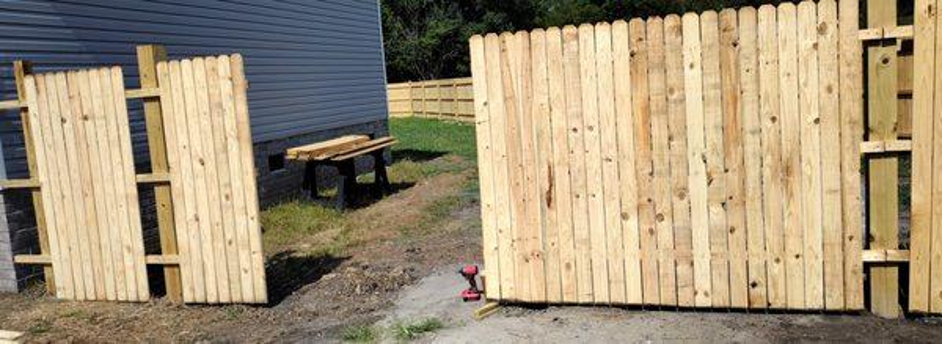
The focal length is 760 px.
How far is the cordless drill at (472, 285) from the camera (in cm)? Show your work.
Edge pixels: (467, 264), (471, 300)
Physical size ≈ 27.0 cm
Size in pixels = √((471 - 467)² + (300 - 264)²) = 36 px
Depth = focal length · physical size / size in pixels = 760 · 27.0 / 36 = 570.0 cm
